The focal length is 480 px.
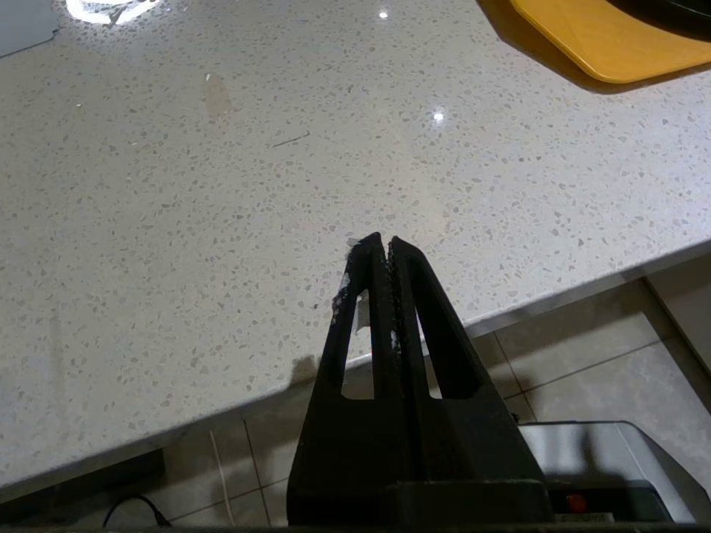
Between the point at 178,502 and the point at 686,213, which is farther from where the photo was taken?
the point at 178,502

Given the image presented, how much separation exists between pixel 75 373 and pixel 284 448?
2.842 ft

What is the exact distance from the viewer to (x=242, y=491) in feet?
3.32

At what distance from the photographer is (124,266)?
27.6 cm

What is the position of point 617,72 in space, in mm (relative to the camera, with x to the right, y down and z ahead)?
(177, -131, 328)

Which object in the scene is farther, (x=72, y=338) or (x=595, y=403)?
(x=595, y=403)

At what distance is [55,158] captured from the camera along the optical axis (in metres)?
0.31

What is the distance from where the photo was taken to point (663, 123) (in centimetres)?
32.3

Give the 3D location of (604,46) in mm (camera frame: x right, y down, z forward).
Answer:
(183, -162, 356)

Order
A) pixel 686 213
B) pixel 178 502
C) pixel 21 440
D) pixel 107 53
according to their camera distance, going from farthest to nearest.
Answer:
pixel 178 502 → pixel 107 53 → pixel 686 213 → pixel 21 440

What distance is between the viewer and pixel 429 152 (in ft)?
1.02

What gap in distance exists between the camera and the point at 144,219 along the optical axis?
28.9cm

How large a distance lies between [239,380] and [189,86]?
0.692 feet

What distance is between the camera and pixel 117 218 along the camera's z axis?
29.0 centimetres

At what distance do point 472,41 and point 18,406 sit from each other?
371 mm

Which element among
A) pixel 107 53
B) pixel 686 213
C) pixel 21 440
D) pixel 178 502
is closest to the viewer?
pixel 21 440

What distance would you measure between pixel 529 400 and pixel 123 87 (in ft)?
3.43

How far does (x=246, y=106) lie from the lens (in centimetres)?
32.6

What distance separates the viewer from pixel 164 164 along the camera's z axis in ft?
1.00

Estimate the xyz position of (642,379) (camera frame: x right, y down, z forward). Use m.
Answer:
(0.666, 0.263, 1.120)

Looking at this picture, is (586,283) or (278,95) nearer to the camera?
(586,283)

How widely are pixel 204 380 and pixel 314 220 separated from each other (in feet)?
0.36

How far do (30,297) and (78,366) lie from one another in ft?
0.18
